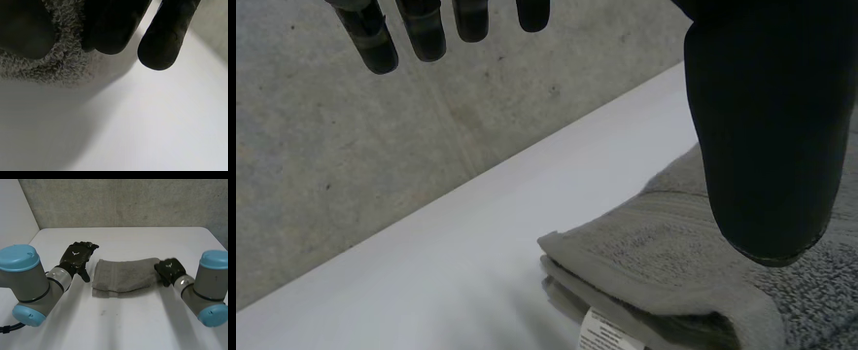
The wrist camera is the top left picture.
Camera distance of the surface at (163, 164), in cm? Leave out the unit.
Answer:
20.9
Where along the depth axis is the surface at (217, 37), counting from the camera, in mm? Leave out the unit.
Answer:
609
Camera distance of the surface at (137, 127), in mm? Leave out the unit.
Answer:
216
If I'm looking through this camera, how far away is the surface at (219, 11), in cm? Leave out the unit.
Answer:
59.0
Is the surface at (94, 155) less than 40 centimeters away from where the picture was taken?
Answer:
Yep.
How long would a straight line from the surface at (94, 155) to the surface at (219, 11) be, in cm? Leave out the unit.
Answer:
52.8
